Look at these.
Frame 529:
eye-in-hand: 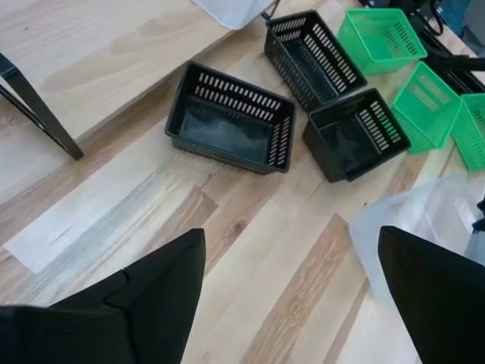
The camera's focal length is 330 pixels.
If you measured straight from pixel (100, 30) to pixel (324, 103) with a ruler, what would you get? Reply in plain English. The distance of pixel (100, 30) from pixel (324, 103) is about 12.3 in.
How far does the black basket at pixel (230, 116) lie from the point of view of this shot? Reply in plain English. In camera coordinates, the black basket at pixel (230, 116) has a depth of 18.8 in.
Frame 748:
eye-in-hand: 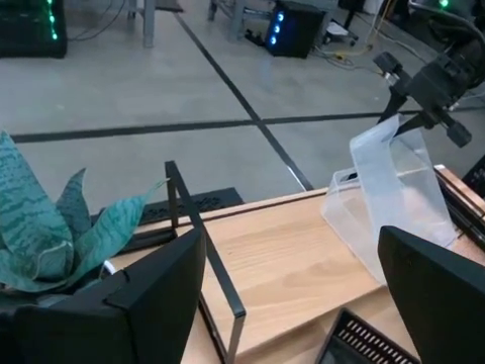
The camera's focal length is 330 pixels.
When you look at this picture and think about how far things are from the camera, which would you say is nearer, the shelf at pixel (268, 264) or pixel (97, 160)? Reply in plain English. Of pixel (97, 160) and the shelf at pixel (268, 264), the one nearer the lens is the shelf at pixel (268, 264).
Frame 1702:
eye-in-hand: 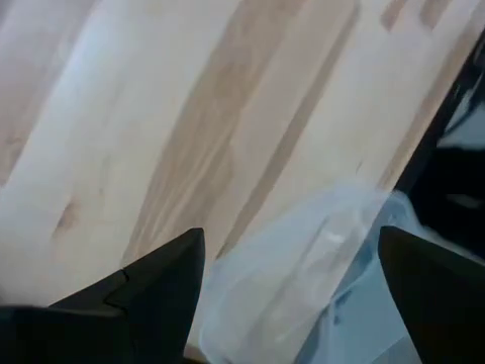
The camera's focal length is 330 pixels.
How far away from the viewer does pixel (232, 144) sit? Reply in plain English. Pixel (232, 144) sits 11.6 in from the camera.
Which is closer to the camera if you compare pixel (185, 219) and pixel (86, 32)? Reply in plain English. Of pixel (185, 219) and pixel (86, 32), the one in front from the camera's view is pixel (86, 32).
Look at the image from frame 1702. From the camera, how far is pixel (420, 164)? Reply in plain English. The estimated depth of pixel (420, 164) from the camera is 13.6 in.
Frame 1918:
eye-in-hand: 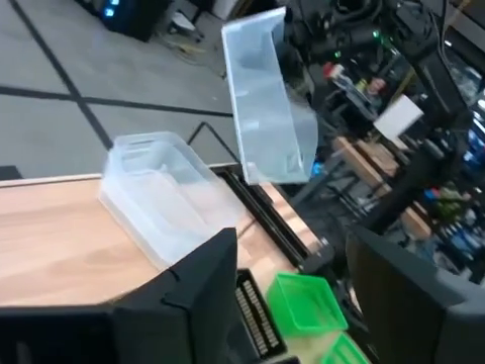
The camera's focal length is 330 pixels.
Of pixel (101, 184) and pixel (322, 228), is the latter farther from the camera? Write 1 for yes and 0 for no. 1
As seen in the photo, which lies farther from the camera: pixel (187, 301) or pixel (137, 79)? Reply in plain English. Of pixel (187, 301) and pixel (137, 79), the camera is farther from pixel (137, 79).
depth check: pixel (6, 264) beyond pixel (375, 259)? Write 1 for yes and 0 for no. 1
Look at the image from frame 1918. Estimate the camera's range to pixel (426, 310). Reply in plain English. The photo places pixel (426, 310) at a depth of 2.4 in.
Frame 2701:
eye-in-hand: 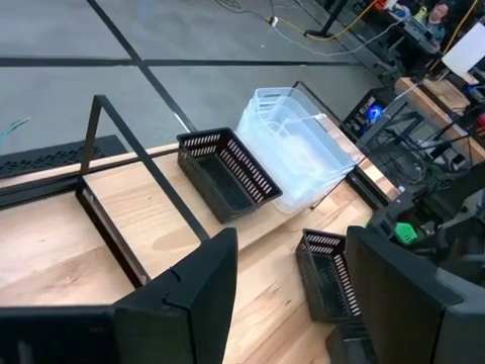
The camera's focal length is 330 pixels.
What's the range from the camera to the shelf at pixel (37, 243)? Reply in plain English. The shelf at pixel (37, 243) appears at a camera distance of 16.2 in.
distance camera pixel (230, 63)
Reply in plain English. From the lens, pixel (230, 63) is about 111.7 in away.
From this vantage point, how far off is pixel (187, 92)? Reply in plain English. From the viewpoint of this photo, pixel (187, 92) is 89.0 in away.
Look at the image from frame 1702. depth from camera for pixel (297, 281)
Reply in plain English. The range from the camera to pixel (297, 281) is 13.5 in.
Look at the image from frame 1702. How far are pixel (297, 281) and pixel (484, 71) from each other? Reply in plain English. The distance of pixel (297, 281) from pixel (484, 71) is about 11.1 in.
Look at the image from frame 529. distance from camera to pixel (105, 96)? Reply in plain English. Pixel (105, 96) sits 14.8 in from the camera.
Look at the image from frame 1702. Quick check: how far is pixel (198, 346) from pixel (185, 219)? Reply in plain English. The estimated distance from pixel (185, 219) to pixel (198, 346) is 5.4 in.
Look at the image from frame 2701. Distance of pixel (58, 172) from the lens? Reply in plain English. Pixel (58, 172) appears at a camera distance of 18.5 in.
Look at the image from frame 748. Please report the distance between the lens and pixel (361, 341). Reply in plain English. The camera is separated from pixel (361, 341) by 17.9 in.
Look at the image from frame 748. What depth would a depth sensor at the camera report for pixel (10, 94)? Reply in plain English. The z-distance from the camera to pixel (10, 94) is 79.1 in.
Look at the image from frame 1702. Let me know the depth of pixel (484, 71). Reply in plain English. The camera sees pixel (484, 71) at a depth of 12.1 in.
